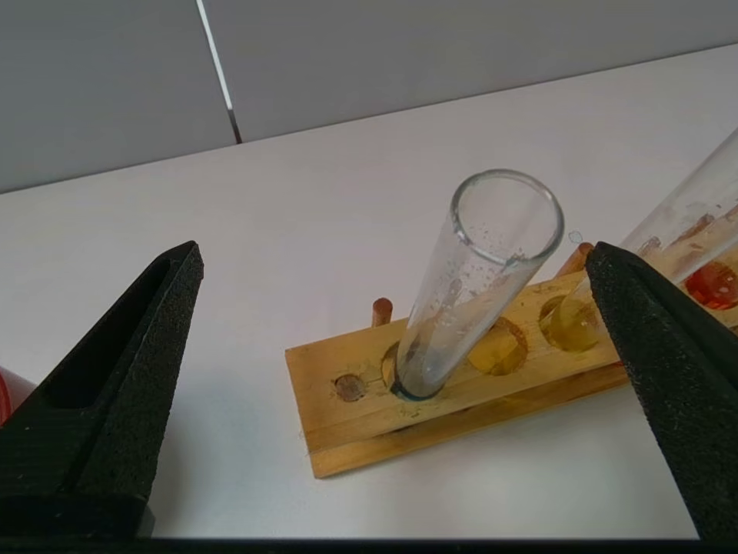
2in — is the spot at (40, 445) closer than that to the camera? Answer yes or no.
no

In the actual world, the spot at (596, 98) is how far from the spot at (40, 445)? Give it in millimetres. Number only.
404

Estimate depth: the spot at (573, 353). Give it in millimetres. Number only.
182

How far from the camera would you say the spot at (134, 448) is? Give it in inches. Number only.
3.2

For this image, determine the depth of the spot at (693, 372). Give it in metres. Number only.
0.084

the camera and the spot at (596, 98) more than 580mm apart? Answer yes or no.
no

